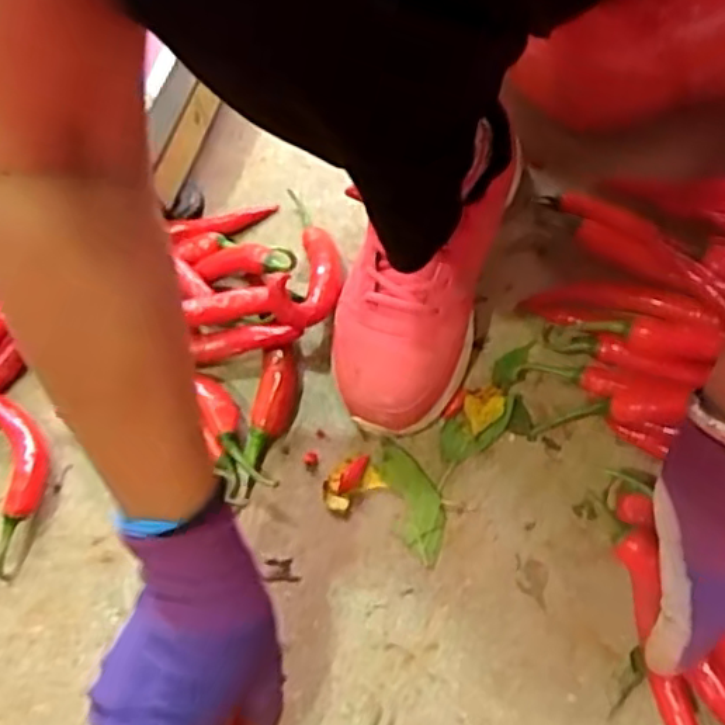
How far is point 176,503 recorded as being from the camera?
0.369m

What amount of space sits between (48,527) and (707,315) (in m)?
0.432

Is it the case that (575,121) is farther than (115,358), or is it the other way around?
(575,121)

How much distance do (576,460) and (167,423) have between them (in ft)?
0.820

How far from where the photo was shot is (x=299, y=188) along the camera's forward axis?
0.614 meters

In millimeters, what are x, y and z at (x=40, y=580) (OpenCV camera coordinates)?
(-187, 128, 521)

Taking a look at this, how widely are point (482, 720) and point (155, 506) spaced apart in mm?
210

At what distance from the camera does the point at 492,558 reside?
46.4 centimetres

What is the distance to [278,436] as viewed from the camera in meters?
0.524

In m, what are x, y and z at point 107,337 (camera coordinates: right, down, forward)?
(-0.097, -0.012, 0.329)

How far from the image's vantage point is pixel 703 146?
0.568 m

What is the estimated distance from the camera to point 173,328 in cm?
35.0

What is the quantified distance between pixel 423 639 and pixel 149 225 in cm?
27.3

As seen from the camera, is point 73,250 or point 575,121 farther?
point 575,121

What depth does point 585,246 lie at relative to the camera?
1.721 feet

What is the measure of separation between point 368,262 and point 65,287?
0.222 meters

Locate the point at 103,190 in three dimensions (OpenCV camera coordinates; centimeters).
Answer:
(-9.6, -6.8, 31.6)

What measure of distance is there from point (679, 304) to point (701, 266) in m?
0.033

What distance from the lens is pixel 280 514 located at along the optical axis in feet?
1.655

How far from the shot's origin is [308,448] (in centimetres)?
52.0
